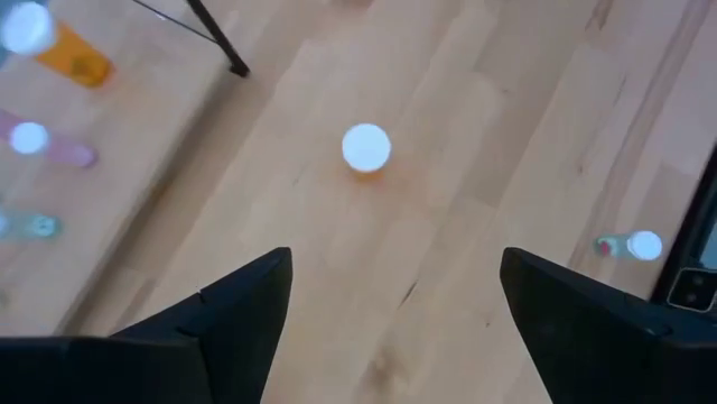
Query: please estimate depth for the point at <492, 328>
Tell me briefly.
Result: The distance from the camera to the point at <492, 328> is 38.1 cm.
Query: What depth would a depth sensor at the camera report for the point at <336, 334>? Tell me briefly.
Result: The point at <336, 334> is at a depth of 37.9 cm.
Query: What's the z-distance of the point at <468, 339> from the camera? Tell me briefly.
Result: The point at <468, 339> sits 37.9 cm from the camera.
